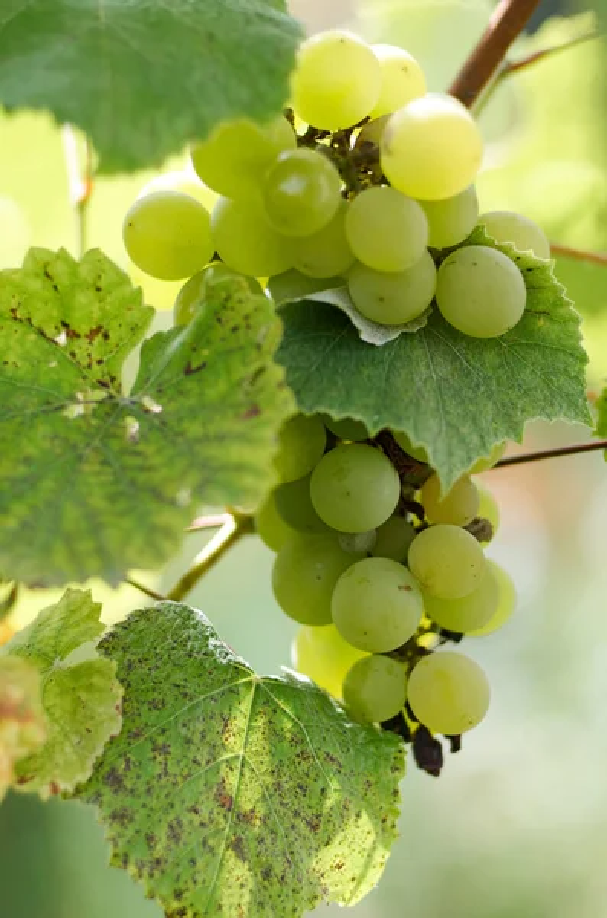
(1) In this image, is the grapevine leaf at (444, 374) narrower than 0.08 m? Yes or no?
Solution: yes
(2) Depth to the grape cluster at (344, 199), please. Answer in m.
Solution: The camera is 0.264 m from the grape cluster at (344, 199).
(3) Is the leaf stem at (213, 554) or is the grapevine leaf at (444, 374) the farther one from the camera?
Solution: Farther: the leaf stem
